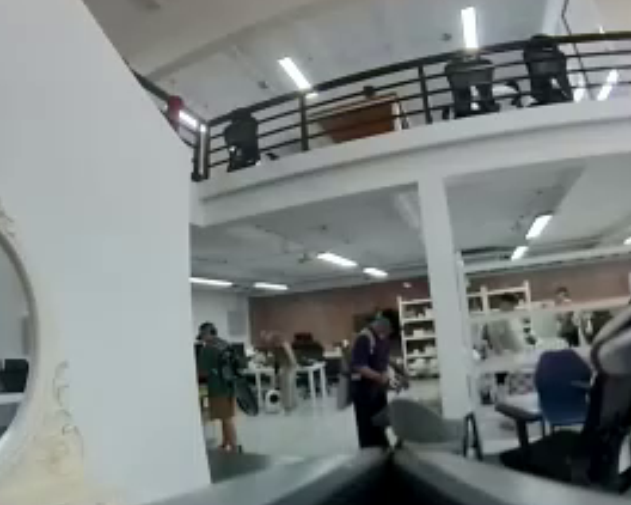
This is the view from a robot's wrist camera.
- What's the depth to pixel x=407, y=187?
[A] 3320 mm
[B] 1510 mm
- A
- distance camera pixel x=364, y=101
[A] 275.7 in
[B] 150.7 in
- B
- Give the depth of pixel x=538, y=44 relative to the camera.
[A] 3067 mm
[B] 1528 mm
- A
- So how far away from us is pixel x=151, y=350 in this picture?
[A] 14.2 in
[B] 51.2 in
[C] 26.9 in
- B
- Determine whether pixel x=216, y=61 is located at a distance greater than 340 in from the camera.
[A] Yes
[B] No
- B
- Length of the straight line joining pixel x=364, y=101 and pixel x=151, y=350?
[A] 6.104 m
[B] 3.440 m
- B
